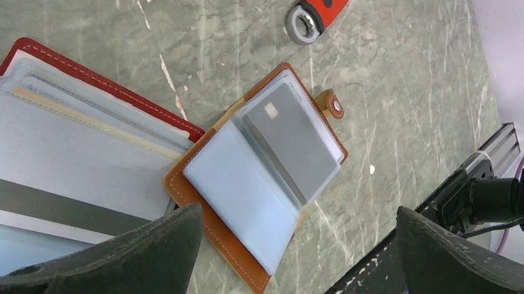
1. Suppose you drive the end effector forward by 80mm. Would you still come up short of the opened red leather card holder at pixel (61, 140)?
No.
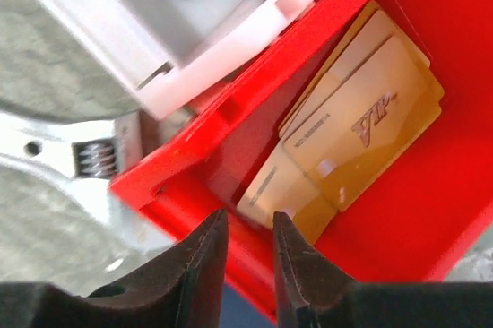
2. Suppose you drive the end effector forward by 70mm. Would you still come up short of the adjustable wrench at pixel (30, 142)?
No.
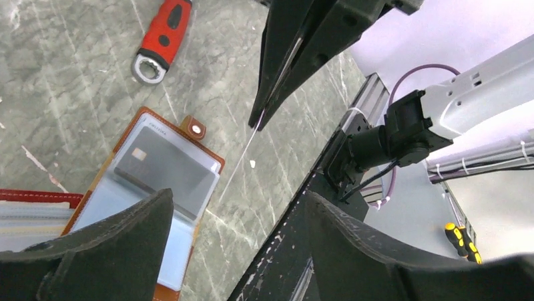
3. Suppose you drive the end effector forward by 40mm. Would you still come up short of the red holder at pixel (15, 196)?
No.
